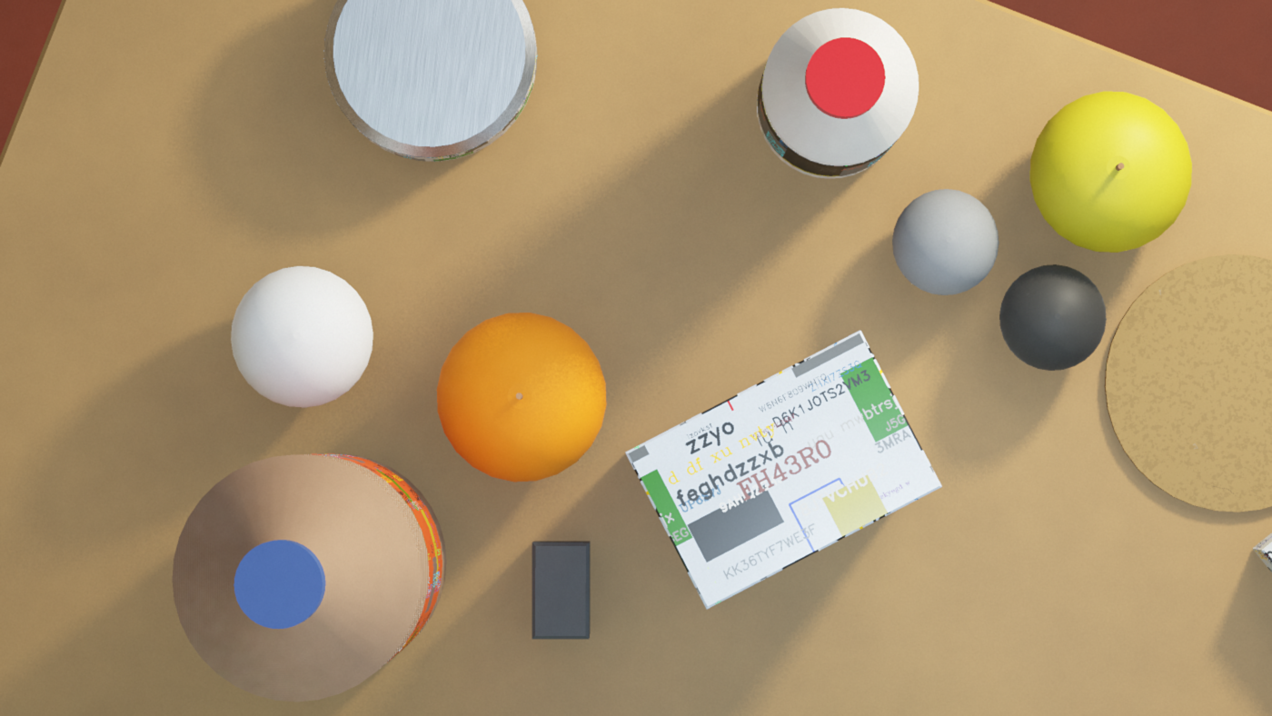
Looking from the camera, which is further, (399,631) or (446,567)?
(446,567)

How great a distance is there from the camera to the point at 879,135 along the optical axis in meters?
1.76

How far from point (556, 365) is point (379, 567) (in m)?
0.22

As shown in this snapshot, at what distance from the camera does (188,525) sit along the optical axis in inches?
64.29

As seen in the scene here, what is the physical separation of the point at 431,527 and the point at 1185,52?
107.8 centimetres

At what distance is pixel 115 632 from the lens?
6.127 feet

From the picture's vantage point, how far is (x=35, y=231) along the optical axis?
1.87 meters

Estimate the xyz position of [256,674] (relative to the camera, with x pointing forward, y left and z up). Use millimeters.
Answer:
(1620, 134, -112)

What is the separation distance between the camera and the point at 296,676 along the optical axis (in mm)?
1617

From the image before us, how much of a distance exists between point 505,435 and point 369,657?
0.20 metres

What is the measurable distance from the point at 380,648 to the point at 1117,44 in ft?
4.02

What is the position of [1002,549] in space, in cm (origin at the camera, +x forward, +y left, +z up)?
(186.8, -14.9, -7.8)

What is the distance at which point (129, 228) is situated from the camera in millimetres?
1871

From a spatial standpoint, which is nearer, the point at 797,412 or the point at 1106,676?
the point at 797,412

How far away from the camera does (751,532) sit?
1696 millimetres

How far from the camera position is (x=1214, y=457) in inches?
73.41

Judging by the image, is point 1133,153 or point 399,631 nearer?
point 399,631

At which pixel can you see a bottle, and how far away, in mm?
(837, 93), 1729 mm
